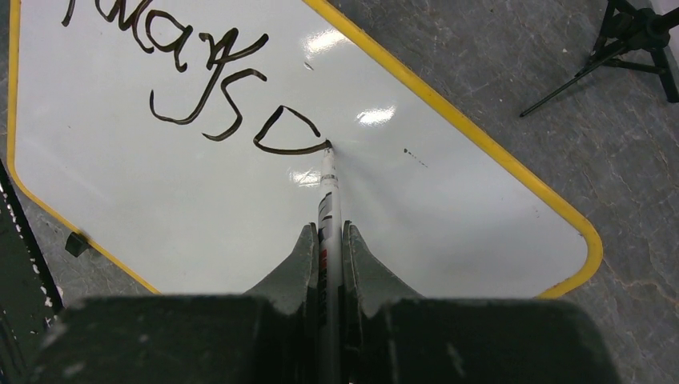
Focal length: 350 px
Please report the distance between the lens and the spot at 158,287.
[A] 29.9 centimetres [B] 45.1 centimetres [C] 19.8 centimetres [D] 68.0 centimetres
A
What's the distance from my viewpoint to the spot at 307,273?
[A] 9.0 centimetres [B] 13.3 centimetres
A
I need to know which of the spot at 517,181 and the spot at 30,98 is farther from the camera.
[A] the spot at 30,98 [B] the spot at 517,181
A
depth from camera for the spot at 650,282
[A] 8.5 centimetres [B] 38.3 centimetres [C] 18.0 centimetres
B
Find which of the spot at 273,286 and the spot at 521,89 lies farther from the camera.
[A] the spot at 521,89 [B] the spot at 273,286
A
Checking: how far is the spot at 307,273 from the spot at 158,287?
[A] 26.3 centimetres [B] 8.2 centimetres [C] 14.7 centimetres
A
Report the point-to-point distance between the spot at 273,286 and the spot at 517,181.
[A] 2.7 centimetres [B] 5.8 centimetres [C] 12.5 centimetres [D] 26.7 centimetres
C
